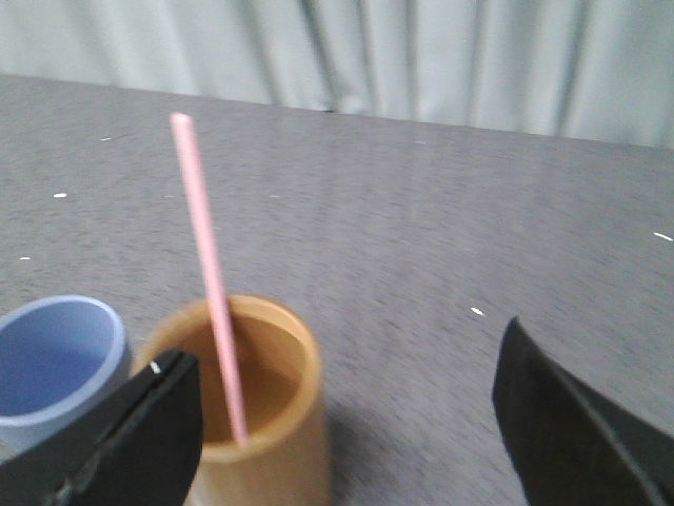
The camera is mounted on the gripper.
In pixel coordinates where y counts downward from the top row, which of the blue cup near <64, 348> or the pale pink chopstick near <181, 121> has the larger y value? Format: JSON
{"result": "the blue cup"}
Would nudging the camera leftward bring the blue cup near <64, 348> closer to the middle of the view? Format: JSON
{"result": "yes"}
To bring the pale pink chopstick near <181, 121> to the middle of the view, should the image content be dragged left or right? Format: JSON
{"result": "right"}
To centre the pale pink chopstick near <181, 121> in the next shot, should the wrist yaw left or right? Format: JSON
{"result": "left"}
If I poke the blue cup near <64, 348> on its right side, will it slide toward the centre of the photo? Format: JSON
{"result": "no"}
